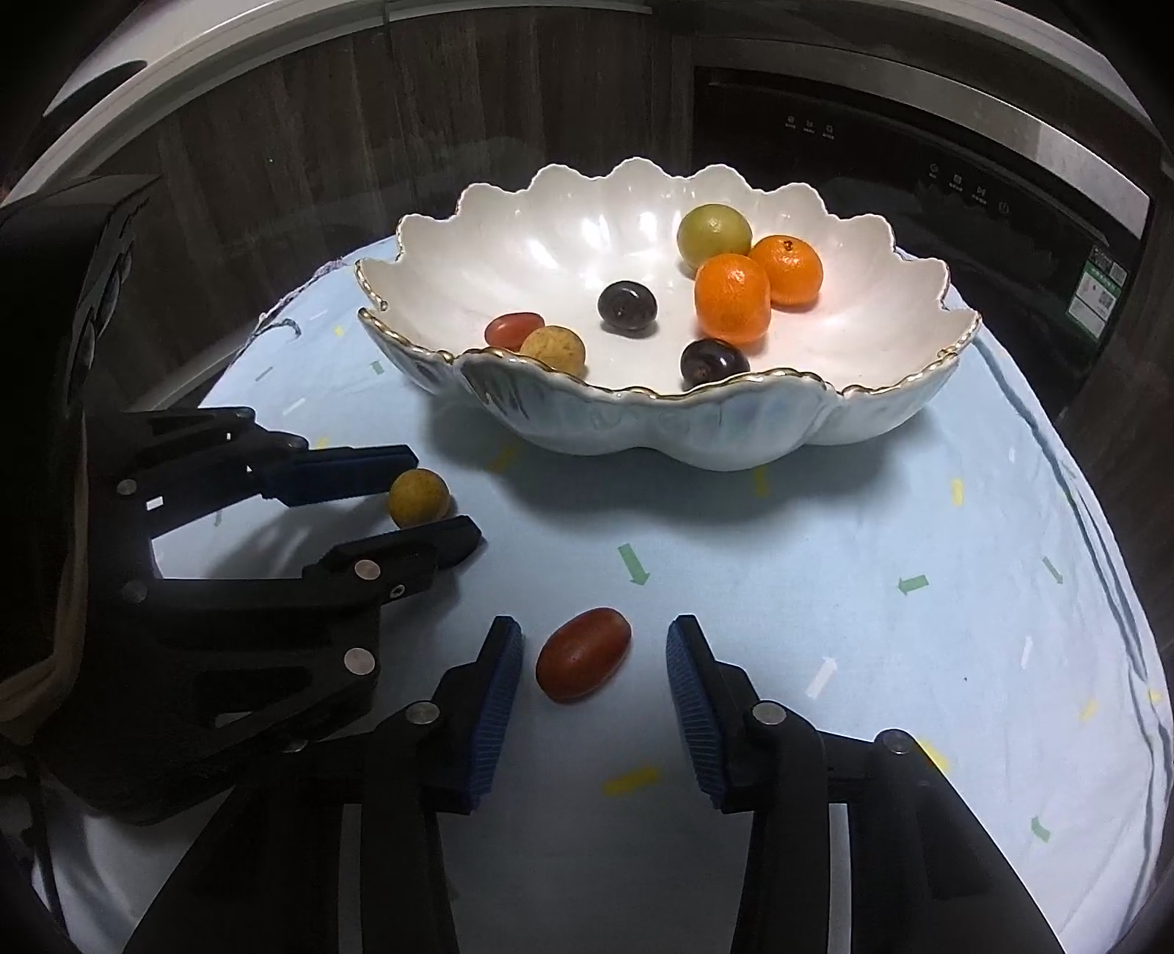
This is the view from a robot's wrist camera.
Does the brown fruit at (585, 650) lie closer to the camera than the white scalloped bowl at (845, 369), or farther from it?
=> Closer
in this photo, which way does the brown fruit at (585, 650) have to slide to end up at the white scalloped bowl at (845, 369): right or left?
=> Right
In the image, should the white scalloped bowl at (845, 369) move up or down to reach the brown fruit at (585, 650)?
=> Down
